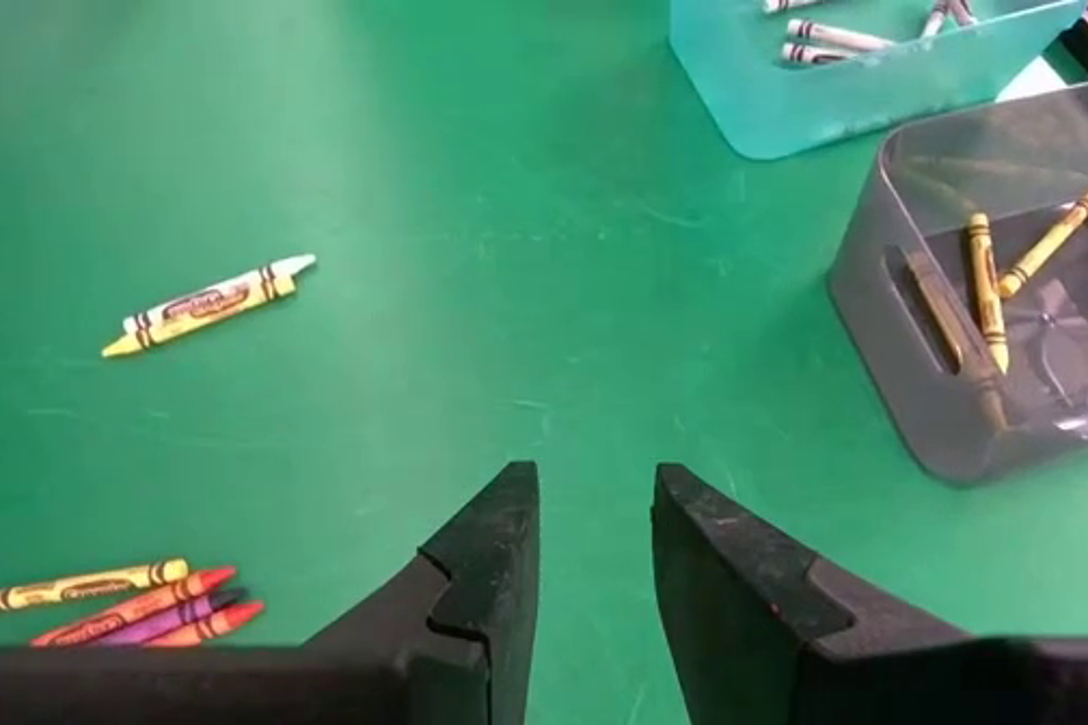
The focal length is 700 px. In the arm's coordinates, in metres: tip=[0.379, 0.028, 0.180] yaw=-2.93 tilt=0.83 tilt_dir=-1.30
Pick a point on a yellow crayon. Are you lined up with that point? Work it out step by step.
Yellow crayon: at (1013, 279)
Where the gripper would land if lowered vertically: (597, 644)
Error right in the image ≈ 0.199 m
Error up in the image ≈ 0.160 m
Image right, in the arm's axes = (cos(yaw), sin(yaw)) = (cos(-2.93), sin(-2.93)) = (-0.978, -0.210)
Image up, in the arm's axes = (-sin(yaw), cos(yaw)) = (0.210, -0.978)
Move = error right * image right + error up * image up = 0.199 * (-0.978, -0.210) + 0.160 * (0.210, -0.978) = (-0.161, -0.198) m
Goal = tip + move = (0.379, 0.028) + (-0.161, -0.198) = (0.218, -0.170) m
Distance to move = sqrt((-0.161)^2 + (-0.198)^2) = 0.255 m
Lined up (within 0.02 m)? 0.255 >= 0.02, so no
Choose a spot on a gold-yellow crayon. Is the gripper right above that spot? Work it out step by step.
Gold-yellow crayon: at (137, 579)
Where the gripper would land if lowered vertically: (597, 644)
Error right in the image ≈ -0.182 m
Error up in the image ≈ 0.022 m
Image right, in the arm's axes = (cos(yaw), sin(yaw)) = (cos(-2.93), sin(-2.93)) = (-0.978, -0.210)
Image up, in the arm's axes = (-sin(yaw), cos(yaw)) = (0.210, -0.978)
Move = error right * image right + error up * image up = -0.182 * (-0.978, -0.210) + 0.022 * (0.210, -0.978) = (0.183, 0.017) m
Goal = tip + move = (0.379, 0.028) + (0.183, 0.017) = (0.562, 0.045) m
Distance to move = sqrt(0.183^2 + 0.017^2) = 0.184 m
Lined up (within 0.02 m)? 0.184 >= 0.02, so no
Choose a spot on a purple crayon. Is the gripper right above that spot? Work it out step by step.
Purple crayon: at (193, 611)
Where the gripper would land if lowered vertically: (597, 644)
Error right in the image ≈ -0.157 m
Error up in the image ≈ 0.010 m
Image right, in the arm's axes = (cos(yaw), sin(yaw)) = (cos(-2.93), sin(-2.93)) = (-0.978, -0.210)
Image up, in the arm's axes = (-sin(yaw), cos(yaw)) = (0.210, -0.978)
Move = error right * image right + error up * image up = -0.157 * (-0.978, -0.210) + 0.010 * (0.210, -0.978) = (0.156, 0.023) m
Goal = tip + move = (0.379, 0.028) + (0.156, 0.023) = (0.535, 0.051) m
Distance to move = sqrt(0.156^2 + 0.023^2) = 0.158 m
Lined up (within 0.02 m)? 0.158 >= 0.02, so no
